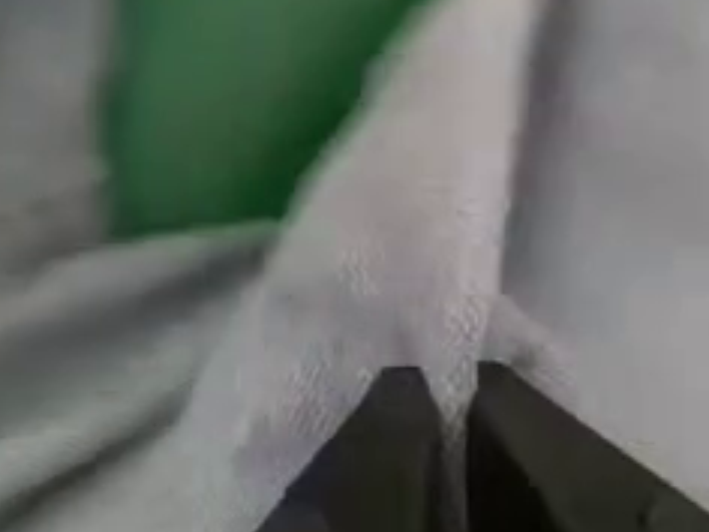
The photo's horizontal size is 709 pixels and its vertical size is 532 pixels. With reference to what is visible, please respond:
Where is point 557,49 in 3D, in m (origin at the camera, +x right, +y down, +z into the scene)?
(0.030, -0.032, 0.144)

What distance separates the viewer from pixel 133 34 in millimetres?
156

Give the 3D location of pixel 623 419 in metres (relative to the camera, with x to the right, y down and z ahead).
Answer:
(0.036, 0.021, 0.133)

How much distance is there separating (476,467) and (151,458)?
58 millimetres

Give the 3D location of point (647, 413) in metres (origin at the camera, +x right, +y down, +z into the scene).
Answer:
(0.040, 0.020, 0.134)

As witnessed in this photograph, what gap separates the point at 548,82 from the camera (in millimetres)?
144

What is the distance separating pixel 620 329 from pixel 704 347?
0.012m

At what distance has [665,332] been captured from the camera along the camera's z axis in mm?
139

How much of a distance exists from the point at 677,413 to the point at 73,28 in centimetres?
10.7

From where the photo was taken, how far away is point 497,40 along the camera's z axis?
130mm

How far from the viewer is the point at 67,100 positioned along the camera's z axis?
0.150 m

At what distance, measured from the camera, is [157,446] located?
0.135 m

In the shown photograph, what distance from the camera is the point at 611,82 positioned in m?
0.145

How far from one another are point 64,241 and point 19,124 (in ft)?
0.062

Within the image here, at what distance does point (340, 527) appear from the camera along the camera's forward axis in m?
0.067

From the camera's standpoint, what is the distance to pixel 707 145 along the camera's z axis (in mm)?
145

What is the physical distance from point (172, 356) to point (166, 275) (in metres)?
0.012

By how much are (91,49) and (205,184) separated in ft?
0.092
